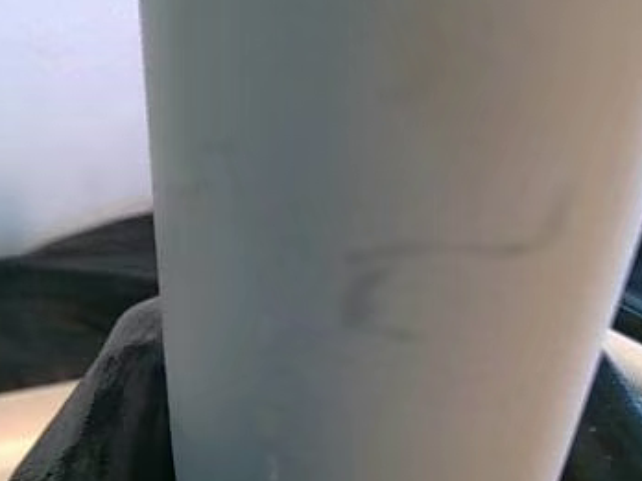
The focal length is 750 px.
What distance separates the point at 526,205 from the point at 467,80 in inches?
0.44

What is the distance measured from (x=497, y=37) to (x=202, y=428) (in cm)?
3.6

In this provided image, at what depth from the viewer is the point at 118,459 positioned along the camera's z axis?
0.059 metres

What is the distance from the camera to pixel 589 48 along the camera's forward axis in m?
0.053

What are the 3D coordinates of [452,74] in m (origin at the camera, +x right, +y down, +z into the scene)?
(0.009, -0.011, 0.052)

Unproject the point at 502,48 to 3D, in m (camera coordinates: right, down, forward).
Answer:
(0.012, -0.013, 0.051)

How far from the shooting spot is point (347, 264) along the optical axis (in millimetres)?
57

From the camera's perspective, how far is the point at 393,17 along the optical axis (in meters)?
0.050

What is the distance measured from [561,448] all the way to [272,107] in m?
0.035

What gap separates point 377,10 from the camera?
5.0 cm

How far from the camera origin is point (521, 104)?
0.053 m

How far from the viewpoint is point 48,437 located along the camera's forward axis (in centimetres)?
6.3

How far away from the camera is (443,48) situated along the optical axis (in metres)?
0.051

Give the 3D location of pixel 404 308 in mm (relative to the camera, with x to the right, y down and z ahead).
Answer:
(6, 5, 57)

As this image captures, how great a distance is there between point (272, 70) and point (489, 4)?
1.5 cm

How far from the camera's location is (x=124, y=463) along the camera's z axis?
0.059 m

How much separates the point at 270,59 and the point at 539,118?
1.9 cm
